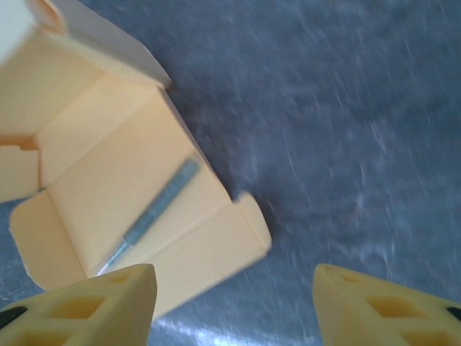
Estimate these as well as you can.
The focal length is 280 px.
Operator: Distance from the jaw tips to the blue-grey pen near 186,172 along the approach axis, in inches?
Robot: roughly 4.1in
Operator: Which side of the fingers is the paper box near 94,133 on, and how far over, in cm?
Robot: 11.0cm left
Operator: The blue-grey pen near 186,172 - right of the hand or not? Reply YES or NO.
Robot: NO
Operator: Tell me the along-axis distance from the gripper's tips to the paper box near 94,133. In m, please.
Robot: roughly 0.142m
